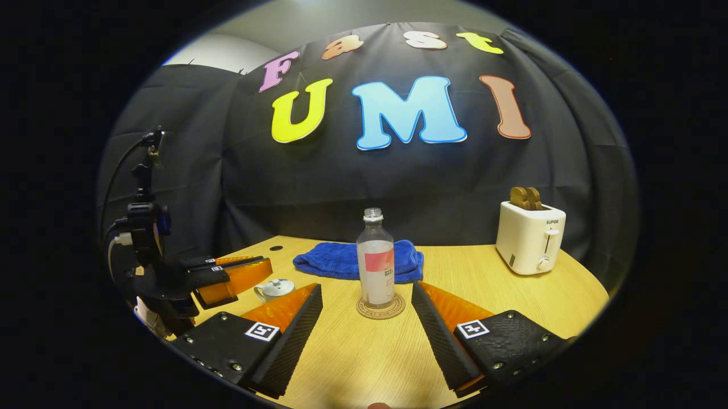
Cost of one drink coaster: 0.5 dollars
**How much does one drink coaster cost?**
One drink coaster costs 0.5 dollars.

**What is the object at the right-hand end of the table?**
It is a toaster with slices of bread sticking out of the top.

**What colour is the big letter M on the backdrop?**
Light blue

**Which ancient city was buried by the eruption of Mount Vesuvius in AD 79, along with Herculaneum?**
Pompeii

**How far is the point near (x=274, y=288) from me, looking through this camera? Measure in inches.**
10.5 inches

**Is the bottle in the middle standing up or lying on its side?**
Standing upright

